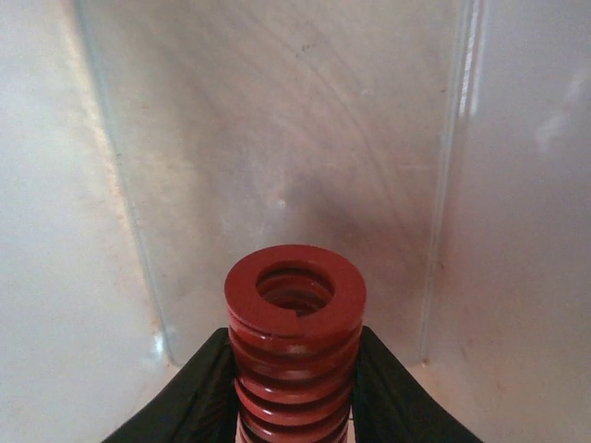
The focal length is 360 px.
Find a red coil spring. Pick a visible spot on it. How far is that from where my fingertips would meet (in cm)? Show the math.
Where the fingertips would meet: at (295, 343), depth ≈ 9.6 cm
Red coil spring: at (296, 297), depth ≈ 8.5 cm
Forward = object depth - fingertip depth = 8.5 - 9.6 = -1.1 cm
Right of the fingertips ≈ 0.0 cm
Down from the fingertips ≈ -1.4 cm
Total distance = √(forward² + right² + down²) = √((-1.1)² + 0.0² + (-1.4)²) = 1.8 cm
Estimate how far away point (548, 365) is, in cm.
12.4
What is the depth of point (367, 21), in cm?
8.1
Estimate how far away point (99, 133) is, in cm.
9.6
